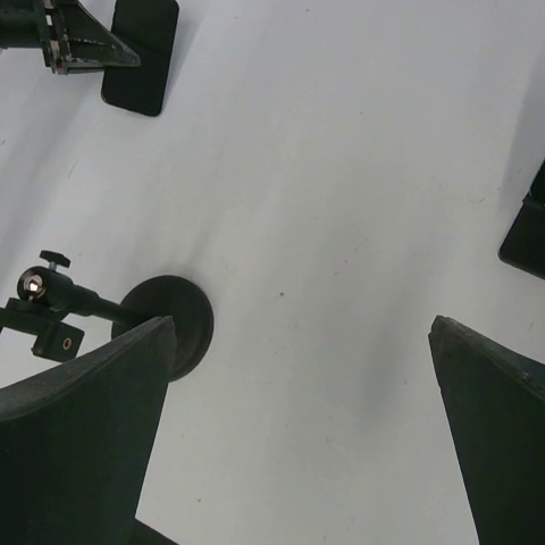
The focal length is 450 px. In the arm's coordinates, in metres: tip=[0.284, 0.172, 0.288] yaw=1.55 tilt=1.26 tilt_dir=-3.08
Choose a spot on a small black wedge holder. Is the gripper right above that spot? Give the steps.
Small black wedge holder: pixel (48, 295)
Going straight down, the gripper lands at: (382, 399)
Gap right in the image ≈ -0.208 m
Gap up in the image ≈ 0.059 m
Image right, in the arm's axes = (cos(yaw), sin(yaw)) = (cos(1.55), sin(1.55)) = (0.021, 1.000)
Image up, in the arm's axes = (-sin(yaw), cos(yaw)) = (-1.000, 0.021)
Move = gap right · image right + gap up · image up = -0.208 · (0.021, 1.000) + 0.059 · (-1.000, 0.021) = (-0.063, -0.207) m
New position = tip + move = (0.284, 0.172) + (-0.063, -0.207) = (0.221, -0.035) m
Distance to move = √((-0.063)² + (-0.207)²) = 0.216 m
Lined up (within 0.02 m)? 0.216 ≥ 0.02, so no
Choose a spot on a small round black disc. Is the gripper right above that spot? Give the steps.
Small round black disc: pixel (161, 295)
Going straight down, the gripper lands at: (382, 399)
Gap right in the image ≈ -0.223 m
Gap up in the image ≈ 0.110 m
Image right, in the arm's axes = (cos(yaw), sin(yaw)) = (cos(1.55), sin(1.55)) = (0.021, 1.000)
Image up, in the arm's axes = (-sin(yaw), cos(yaw)) = (-1.000, 0.021)
Move = gap right · image right + gap up · image up = -0.223 · (0.021, 1.000) + 0.110 · (-1.000, 0.021) = (-0.115, -0.221) m
New position = tip + move = (0.284, 0.172) + (-0.115, -0.221) = (0.169, -0.049) m
Distance to move = √((-0.115)² + (-0.221)²) = 0.249 m
Lined up (within 0.02 m)? 0.249 ≥ 0.02, so no
